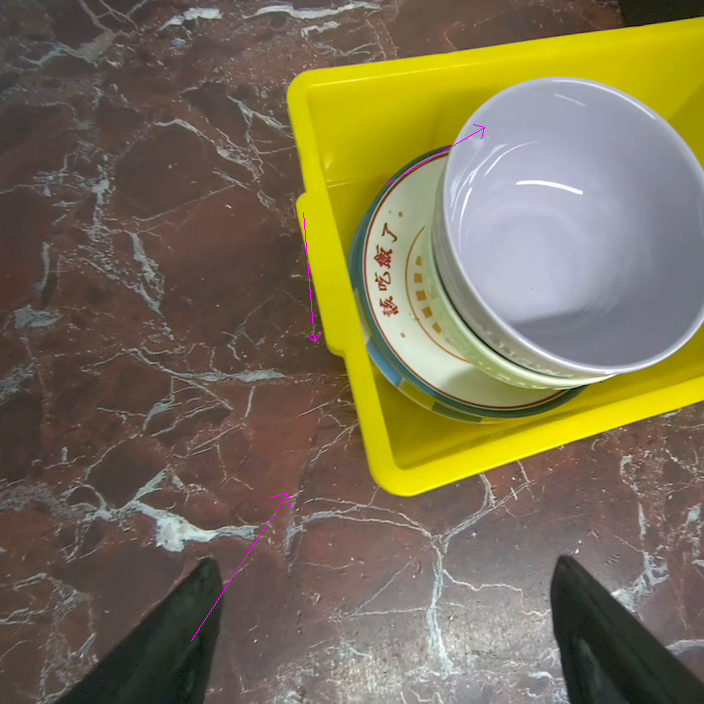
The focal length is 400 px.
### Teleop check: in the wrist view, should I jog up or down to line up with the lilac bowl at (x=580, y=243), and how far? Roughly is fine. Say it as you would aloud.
Up: thirty millimetres

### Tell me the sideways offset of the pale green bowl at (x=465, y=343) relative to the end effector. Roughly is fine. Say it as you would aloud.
Right: forty-eight millimetres

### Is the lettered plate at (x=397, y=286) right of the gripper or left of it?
Right

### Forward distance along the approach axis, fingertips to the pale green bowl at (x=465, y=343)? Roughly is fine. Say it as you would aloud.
One hundred forty-one millimetres

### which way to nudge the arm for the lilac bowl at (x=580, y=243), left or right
Right

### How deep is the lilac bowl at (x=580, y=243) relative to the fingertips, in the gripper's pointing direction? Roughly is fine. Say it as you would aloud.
Two hundred millimetres

